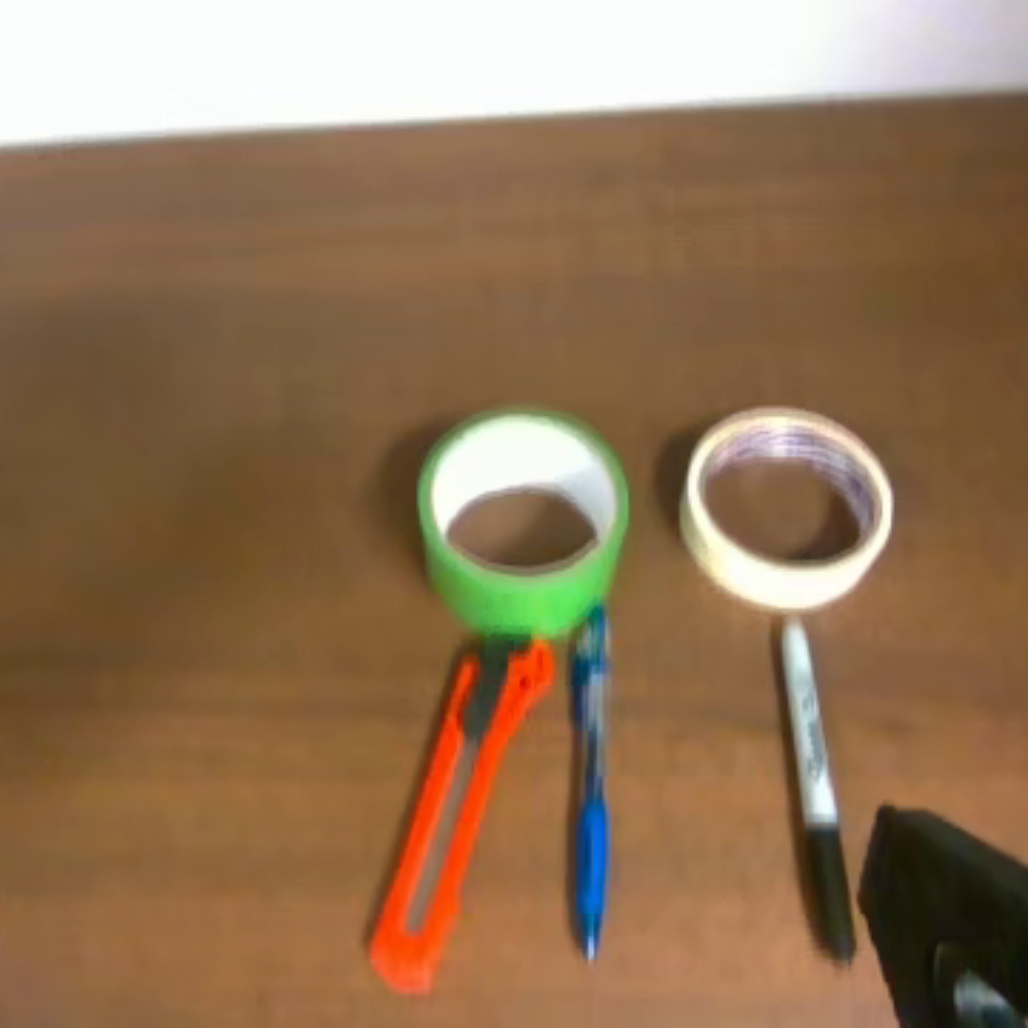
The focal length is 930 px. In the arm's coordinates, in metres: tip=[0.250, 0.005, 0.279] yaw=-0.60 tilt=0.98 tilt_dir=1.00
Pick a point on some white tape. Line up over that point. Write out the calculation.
White tape: pixel (772, 432)
Spot straight below the gripper: (473, 1018)
Gap right in the image: about 0.150 m
Gap up in the image: about 0.249 m
Image right, in the arm's axes = (cos(yaw), sin(yaw)) = (cos(-0.60), sin(-0.60)) = (0.825, -0.565)
Image up, in the arm's axes = (-sin(yaw), cos(yaw)) = (0.565, 0.825)
Move = gap right * image right + gap up * image up = 0.150 * (0.825, -0.565) + 0.249 * (0.565, 0.825) = (0.264, 0.121) m
New position = tip + move = (0.250, 0.005) + (0.264, 0.121) = (0.514, 0.126) m
Distance to move = sqrt(0.264^2 + 0.121^2) = 0.290 m
Already lined up (within 0.02 m)? 0.290 >= 0.02, so no
